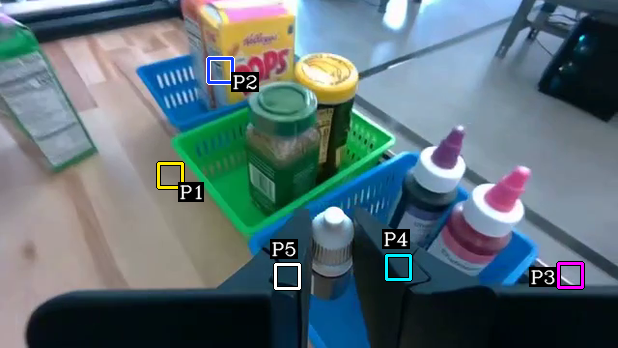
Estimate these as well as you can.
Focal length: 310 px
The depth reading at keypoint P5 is 2.5 inches.
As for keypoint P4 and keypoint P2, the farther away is keypoint P2.
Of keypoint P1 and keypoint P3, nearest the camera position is keypoint P1.
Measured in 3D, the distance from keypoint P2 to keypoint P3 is 60.3 inches.
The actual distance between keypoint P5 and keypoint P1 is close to 10.5 inches.
